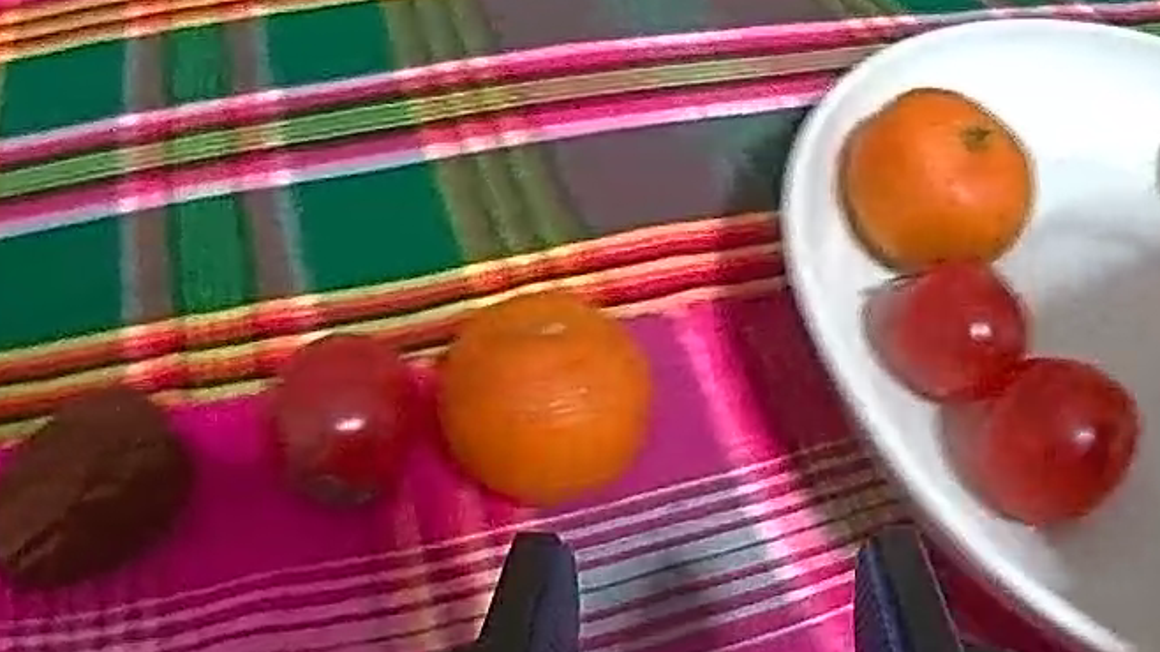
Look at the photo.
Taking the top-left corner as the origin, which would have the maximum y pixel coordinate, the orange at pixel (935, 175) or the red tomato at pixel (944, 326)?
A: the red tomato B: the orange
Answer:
A
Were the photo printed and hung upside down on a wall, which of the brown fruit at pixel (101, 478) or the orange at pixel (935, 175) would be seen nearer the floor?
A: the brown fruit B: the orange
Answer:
B
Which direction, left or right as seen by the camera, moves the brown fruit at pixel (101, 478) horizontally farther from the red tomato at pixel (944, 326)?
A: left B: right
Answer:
A
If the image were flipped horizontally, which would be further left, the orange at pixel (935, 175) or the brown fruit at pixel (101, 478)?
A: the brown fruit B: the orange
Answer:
B
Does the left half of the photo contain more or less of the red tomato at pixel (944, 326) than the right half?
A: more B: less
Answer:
B
